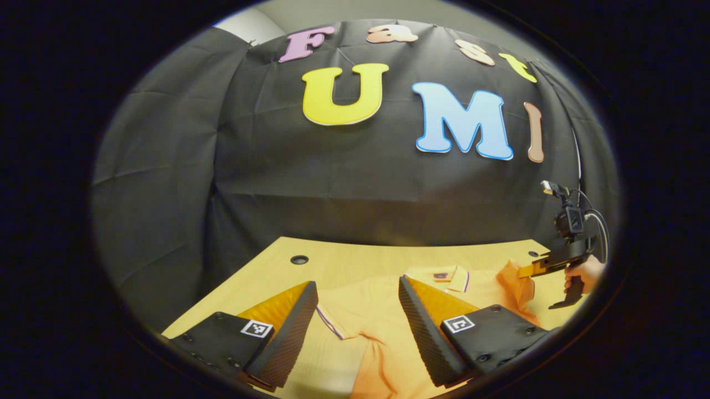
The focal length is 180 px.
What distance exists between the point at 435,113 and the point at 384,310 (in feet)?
2.33

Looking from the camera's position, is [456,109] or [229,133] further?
[229,133]

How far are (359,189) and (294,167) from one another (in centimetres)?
26.6

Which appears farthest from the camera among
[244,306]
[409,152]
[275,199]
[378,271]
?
[275,199]

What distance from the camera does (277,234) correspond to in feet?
2.29

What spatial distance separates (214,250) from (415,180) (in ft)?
3.65

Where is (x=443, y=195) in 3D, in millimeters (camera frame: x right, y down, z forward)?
(323, -33, 587)

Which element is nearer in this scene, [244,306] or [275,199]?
[244,306]

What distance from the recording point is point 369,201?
0.62 metres

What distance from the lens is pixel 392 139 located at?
57.8cm

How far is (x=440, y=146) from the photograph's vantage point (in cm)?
55.1

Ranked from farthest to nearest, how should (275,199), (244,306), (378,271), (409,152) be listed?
1. (275,199)
2. (409,152)
3. (378,271)
4. (244,306)

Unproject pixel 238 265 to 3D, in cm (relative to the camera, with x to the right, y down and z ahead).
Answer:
(-63.3, 38.2, 76.4)

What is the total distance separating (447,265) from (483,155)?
1.519 feet

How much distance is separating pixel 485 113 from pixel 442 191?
425 millimetres

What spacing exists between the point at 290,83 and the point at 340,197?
2.074 feet

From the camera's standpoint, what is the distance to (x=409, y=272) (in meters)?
0.43

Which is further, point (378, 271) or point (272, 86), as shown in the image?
point (272, 86)

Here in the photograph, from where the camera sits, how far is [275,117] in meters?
0.61

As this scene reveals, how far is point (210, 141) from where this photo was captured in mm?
641

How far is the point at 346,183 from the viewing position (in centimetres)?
62.2

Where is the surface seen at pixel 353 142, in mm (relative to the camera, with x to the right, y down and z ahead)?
(-5, -247, 596)

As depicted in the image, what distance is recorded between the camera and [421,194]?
595 millimetres
